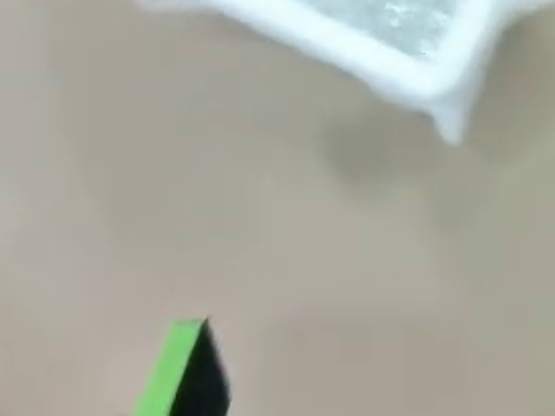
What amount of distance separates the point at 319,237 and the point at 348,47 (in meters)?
0.117

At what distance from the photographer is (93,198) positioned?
0.430m

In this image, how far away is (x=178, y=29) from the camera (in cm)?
39.6

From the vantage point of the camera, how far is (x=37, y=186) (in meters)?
0.439

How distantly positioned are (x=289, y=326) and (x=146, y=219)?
0.102m

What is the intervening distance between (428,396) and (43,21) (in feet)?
1.023

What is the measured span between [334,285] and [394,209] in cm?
5.5

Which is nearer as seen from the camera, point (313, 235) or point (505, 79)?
point (505, 79)

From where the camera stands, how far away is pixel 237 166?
0.402 metres

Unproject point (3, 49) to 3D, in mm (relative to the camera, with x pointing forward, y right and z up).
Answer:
(429, -173, 92)

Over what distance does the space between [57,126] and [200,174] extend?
96 millimetres

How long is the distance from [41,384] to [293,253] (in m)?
0.204

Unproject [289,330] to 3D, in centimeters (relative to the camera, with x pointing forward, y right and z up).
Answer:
(41.3, 0.6, -6.9)

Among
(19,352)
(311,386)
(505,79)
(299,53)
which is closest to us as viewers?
(505,79)

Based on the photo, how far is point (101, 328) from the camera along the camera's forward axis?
44.6cm

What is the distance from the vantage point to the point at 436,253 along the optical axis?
15.03 inches

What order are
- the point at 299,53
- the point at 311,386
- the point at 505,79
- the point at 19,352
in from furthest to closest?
1. the point at 19,352
2. the point at 311,386
3. the point at 299,53
4. the point at 505,79

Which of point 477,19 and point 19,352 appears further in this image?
point 19,352

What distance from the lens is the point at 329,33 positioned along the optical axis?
32.0cm

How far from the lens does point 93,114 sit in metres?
0.419

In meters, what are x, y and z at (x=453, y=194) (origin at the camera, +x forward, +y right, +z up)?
(0.374, 0.091, 0.006)

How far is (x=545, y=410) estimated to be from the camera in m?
0.383

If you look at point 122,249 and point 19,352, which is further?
point 19,352
